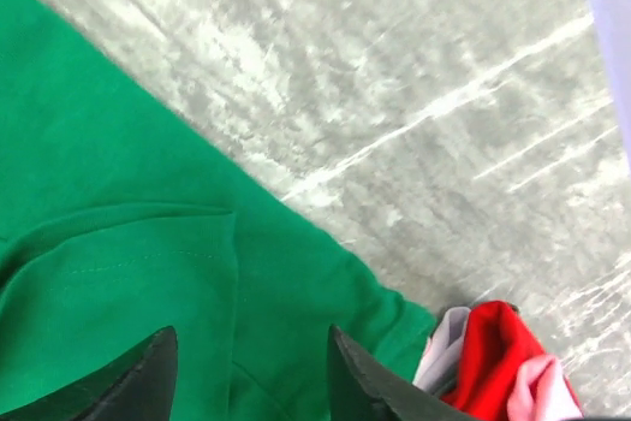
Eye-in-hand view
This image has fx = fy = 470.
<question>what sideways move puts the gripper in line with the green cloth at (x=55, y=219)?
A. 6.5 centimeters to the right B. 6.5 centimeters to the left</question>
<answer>B</answer>
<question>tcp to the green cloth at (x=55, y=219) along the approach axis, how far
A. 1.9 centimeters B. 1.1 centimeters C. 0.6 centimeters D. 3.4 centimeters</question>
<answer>D</answer>
